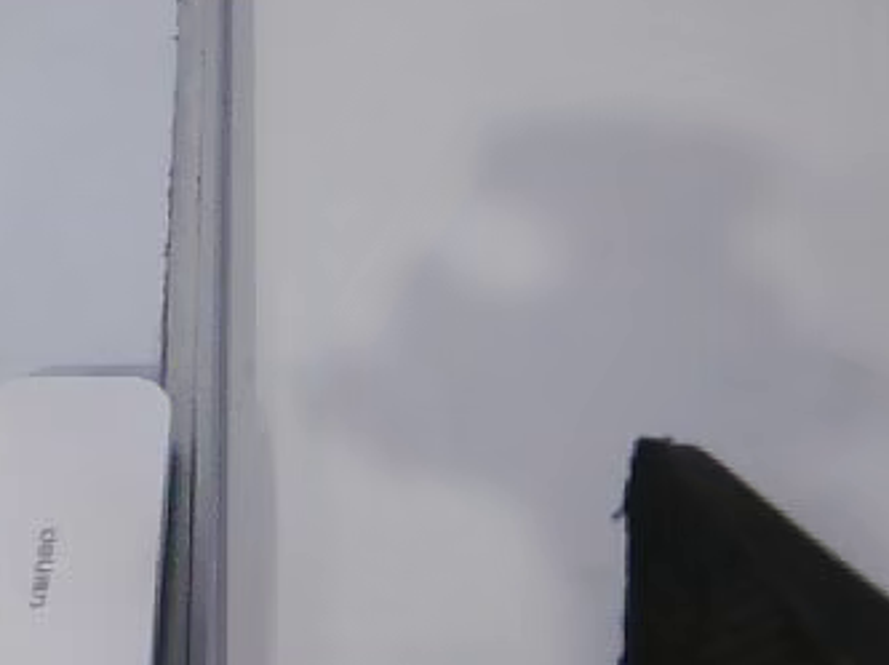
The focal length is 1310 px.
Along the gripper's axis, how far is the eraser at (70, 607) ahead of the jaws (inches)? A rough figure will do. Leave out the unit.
7

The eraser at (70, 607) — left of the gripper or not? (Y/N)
Y

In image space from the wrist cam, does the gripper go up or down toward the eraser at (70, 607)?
down

